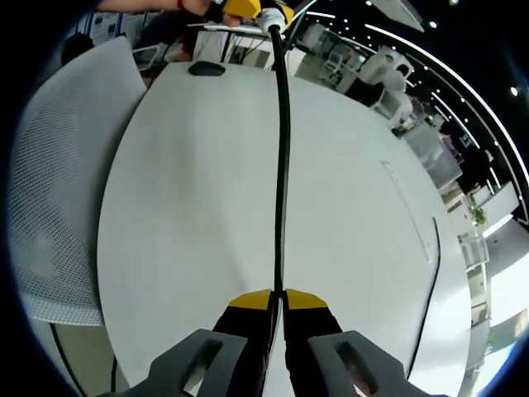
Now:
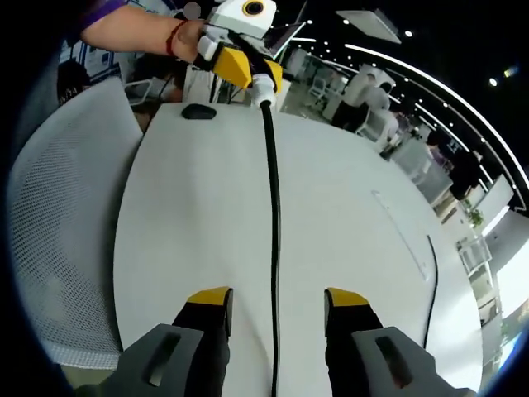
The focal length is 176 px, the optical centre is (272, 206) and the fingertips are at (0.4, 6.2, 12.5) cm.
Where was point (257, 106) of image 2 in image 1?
[265, 32]
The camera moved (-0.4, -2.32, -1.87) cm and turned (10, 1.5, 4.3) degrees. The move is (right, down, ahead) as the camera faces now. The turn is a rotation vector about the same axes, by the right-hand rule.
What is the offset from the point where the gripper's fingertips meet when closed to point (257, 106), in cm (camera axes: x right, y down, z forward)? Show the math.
Match in image 1: (265, 32)
Lens distortion: too large to triangulate
Depth ≈ 10.7 cm
Right of the camera ≈ -1.1 cm
Down from the camera ≈ -6.9 cm
Offset = (right, down, depth) - fingertips = (-1.1, -6.9, 10.7) - (0.4, 6.2, 12.5) = (-1.5, -13.1, -1.8) cm
Between the fingers? no
